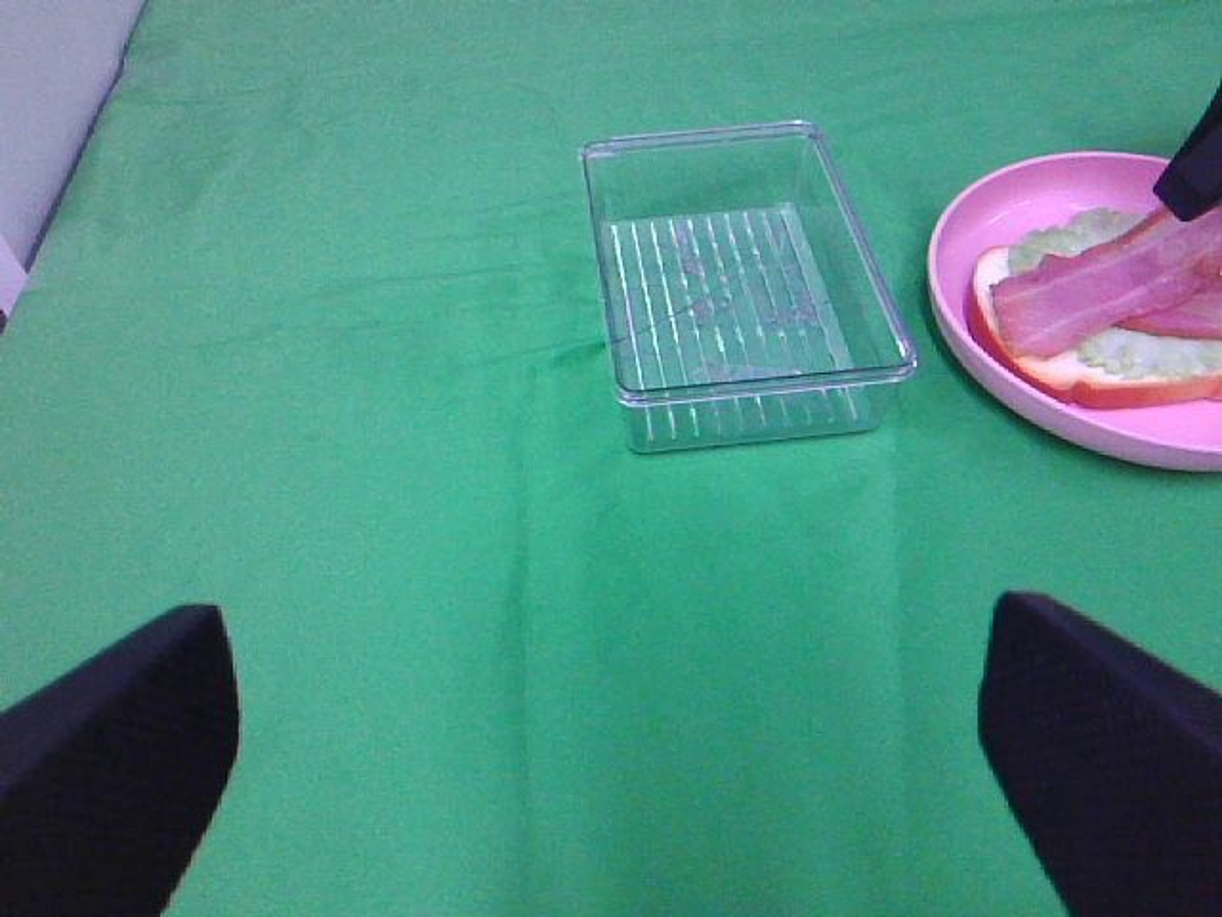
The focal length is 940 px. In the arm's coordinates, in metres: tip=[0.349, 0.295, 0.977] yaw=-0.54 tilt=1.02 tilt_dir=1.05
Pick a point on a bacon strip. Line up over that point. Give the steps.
Bacon strip: at (1142, 272)
Spot straight below the gripper: below the image
Offset right in the image: about 0.257 m
Offset up in the image: about 0.287 m
Image right, in the arm's axes = (cos(yaw), sin(yaw)) = (cos(-0.54), sin(-0.54)) = (0.858, -0.514)
Image up, in the arm's axes = (-sin(yaw), cos(yaw)) = (0.514, 0.858)
Move = offset right * image right + offset up * image up = 0.257 * (0.858, -0.514) + 0.287 * (0.514, 0.858) = (0.368, 0.114) m
Target = tip + move = (0.349, 0.295) + (0.368, 0.114) = (0.717, 0.409) m
Length of the move = sqrt(0.368^2 + 0.114^2) = 0.385 m
Lined up to begin with (within 0.02 m)? 0.385 >= 0.02, so no
